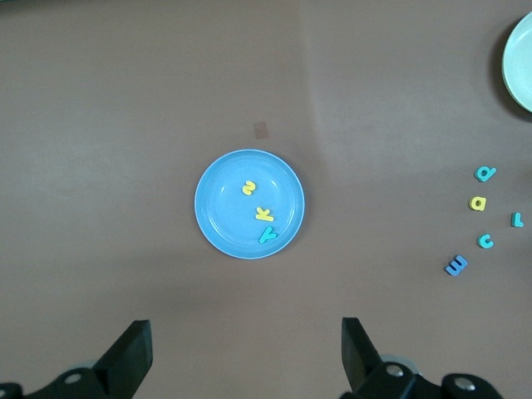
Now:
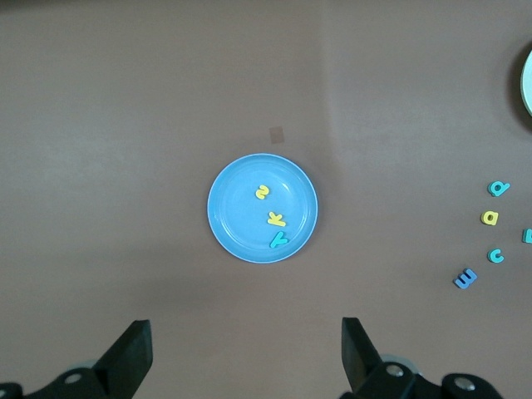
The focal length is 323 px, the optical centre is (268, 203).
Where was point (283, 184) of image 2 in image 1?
[270, 179]
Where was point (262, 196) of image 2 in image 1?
[249, 192]
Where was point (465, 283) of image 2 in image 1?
[456, 270]
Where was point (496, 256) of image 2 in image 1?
[486, 241]
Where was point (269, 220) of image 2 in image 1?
[257, 216]
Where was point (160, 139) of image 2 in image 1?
[144, 139]
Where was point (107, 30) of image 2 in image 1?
[87, 33]
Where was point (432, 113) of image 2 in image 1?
[415, 101]
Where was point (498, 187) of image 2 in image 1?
[484, 172]
